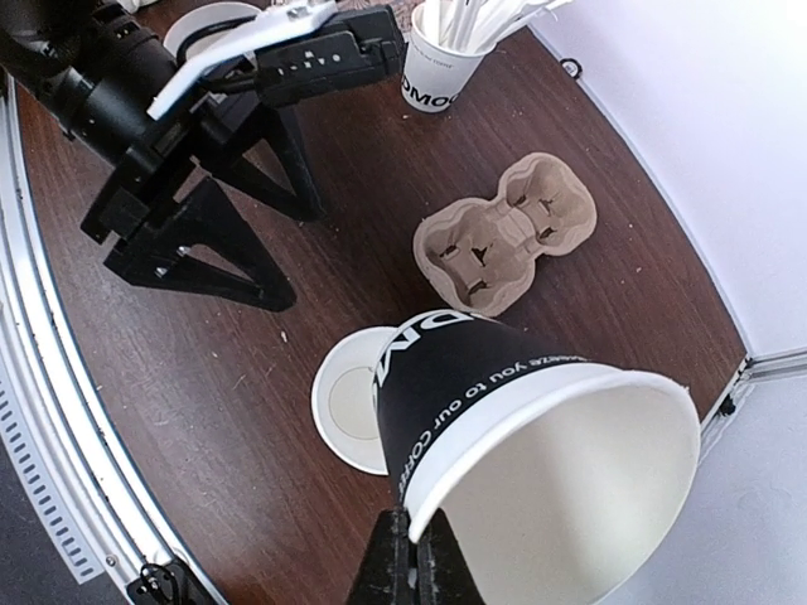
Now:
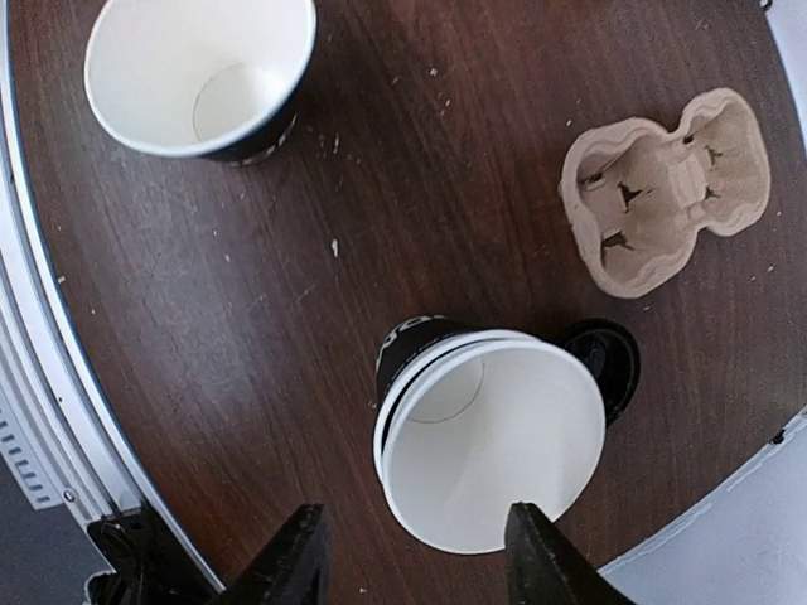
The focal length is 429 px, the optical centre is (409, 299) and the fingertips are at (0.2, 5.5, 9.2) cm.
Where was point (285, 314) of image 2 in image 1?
[260, 386]
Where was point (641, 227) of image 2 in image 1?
[498, 272]
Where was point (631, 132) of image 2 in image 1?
[458, 210]
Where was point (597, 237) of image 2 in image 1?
[450, 283]
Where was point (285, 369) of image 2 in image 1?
[266, 425]
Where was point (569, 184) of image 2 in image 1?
[419, 256]
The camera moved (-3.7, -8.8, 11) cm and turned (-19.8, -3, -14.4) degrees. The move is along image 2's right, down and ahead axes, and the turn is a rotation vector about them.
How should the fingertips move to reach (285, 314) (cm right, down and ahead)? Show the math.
In image 1: (260, 386)
Lens distortion: small
Without the rotation = (260, 386) rotated by (19.8, 3, 14.4) degrees = (286, 201)
Shift in y = 201 - 314 = -113 px
Pixels from centre = 201 - 299 = -98 px
Depth = (focal length · move down - pixels from centre · move ahead) / shift = (429 · (-8.8) - (-98) · 11) / (-113) = (-3775.2 - (-1078)) / (-113) = -2697.2 / (-113) = 23.9 cm
Right of the camera ≈ -7.1 cm
Down from the camera ≈ 0.9 cm
From the fingertips = (right, down, depth) - fingertips = (-7.1, 0.9, 23.9) - (0.2, 5.5, 9.2) = (-7.3, -4.6, 14.7) cm
Between the fingers? no
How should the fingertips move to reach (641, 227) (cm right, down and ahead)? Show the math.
In image 1: (498, 272)
Lens distortion: too large to triangulate
Depth ≈ 27.1 cm
Right of the camera ≈ 16.4 cm
Down from the camera ≈ -5.1 cm
From the fingertips = (right, down, depth) - fingertips = (16.4, -5.1, 27.1) - (0.2, 5.5, 9.2) = (16.2, -10.6, 17.9) cm
Between the fingers? no
